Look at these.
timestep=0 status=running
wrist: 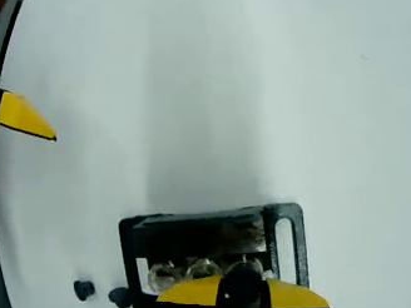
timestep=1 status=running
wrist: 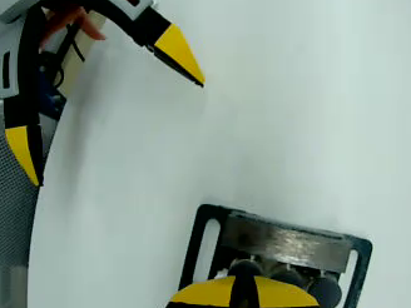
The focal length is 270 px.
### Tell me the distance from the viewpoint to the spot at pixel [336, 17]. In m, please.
Around 0.217 meters.

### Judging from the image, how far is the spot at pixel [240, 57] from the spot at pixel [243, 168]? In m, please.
Around 0.102 meters.

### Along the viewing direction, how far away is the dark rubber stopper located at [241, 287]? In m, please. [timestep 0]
Around 0.114 meters.

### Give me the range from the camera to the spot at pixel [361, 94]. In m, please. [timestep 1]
Around 0.195 meters.

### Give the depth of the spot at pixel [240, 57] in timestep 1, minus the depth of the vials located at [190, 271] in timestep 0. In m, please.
0.090 meters.

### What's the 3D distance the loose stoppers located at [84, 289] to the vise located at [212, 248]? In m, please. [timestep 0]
Around 0.130 meters.

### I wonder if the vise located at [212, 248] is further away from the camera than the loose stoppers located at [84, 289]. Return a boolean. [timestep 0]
False

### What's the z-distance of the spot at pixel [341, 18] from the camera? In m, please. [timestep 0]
Around 0.192 meters.

